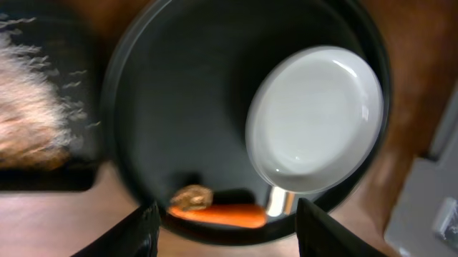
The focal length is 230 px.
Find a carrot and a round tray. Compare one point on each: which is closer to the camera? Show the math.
Carrot: at (239, 215), depth ~ 32.0 cm
Round tray: at (201, 49), depth ~ 26.5 cm
Compare the depths: 26.5 < 32.0
Answer: round tray
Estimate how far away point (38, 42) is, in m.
0.236
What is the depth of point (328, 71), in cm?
29.4
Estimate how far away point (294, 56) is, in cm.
27.8
